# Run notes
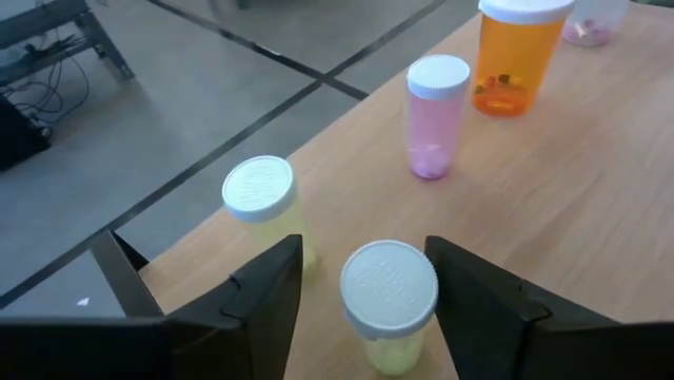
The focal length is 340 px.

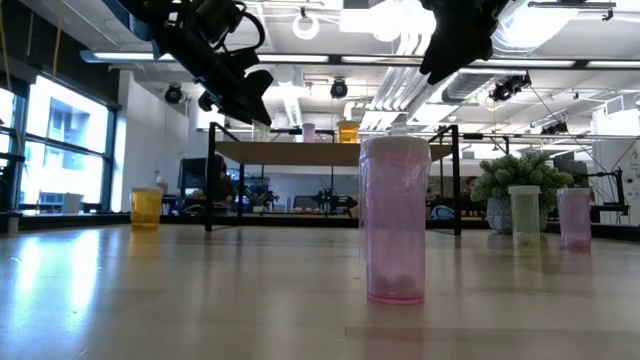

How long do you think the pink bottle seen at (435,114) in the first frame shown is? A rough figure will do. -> about 6 centimeters
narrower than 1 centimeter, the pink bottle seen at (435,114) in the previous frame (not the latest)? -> nope
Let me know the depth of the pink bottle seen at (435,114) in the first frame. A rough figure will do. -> about 16 centimeters
